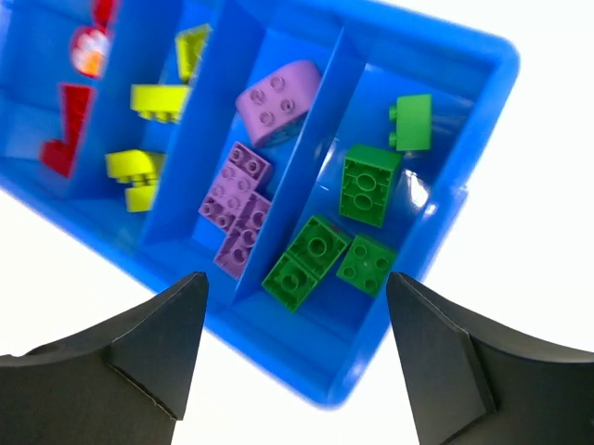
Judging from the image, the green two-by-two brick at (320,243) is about 6.7 centimeters long.
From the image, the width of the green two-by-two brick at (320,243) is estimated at 3.1 centimeters.
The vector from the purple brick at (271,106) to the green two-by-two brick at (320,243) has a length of 9.9 centimeters.
